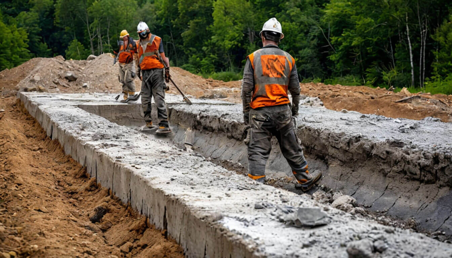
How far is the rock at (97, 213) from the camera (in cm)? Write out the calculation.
Edges: (103, 207), (92, 222)
True size ≈ 20.6 cm
Size in pixels = sqrt((103 - 92)^2 + (222 - 207)^2) = 19 px
Focal length ≈ 450 px
Distance from the camera = focal length * true size / size in pixels = 450 * 20.6 / 19 = 487.9 cm
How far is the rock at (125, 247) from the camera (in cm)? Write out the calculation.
Edges: (119, 247), (133, 247)
True size ≈ 11.9 cm
Size in pixels = 133 - 119 = 14 px
Distance from the camera = focal length * true size / size in pixels = 450 * 11.9 / 14 = 382.5 cm
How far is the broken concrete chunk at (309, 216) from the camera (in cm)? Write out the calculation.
Edges: (294, 217), (328, 217)
True size ≈ 23.8 cm
Size in pixels = 328 - 294 = 34 px
Distance from the camera = focal length * true size / size in pixels = 450 * 23.8 / 34 = 315.0 cm
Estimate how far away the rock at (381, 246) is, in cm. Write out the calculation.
Edges: (373, 246), (388, 246)
True size ≈ 9.0 cm
Size in pixels = 388 - 373 = 15 px
Distance from the camera = focal length * true size / size in pixels = 450 * 9.0 / 15 = 270.0 cm
